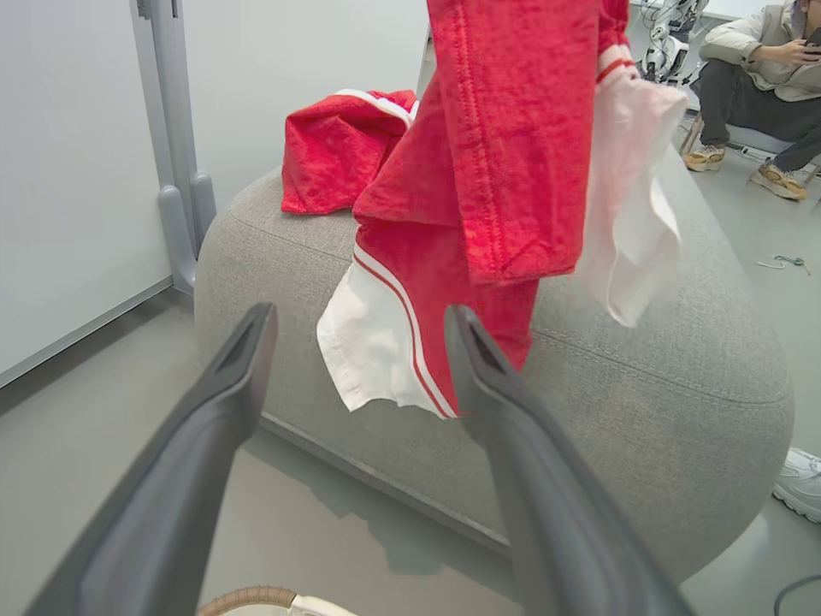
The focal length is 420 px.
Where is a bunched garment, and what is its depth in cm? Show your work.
Pixel: (334, 146)
Edge pixels: (348, 90), (348, 209)
Apparent span = 209 − 90 = 119 px
True span ≈ 10.5 cm
Distance = focal length × true span / apparent span = 420 × 10.5 / 119 = 37.1 cm
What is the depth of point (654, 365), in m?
0.295
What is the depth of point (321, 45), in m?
0.865
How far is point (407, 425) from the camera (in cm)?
37.1
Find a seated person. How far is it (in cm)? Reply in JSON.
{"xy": [783, 77], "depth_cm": 147.9}
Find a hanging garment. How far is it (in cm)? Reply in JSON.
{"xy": [510, 155], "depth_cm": 19.5}
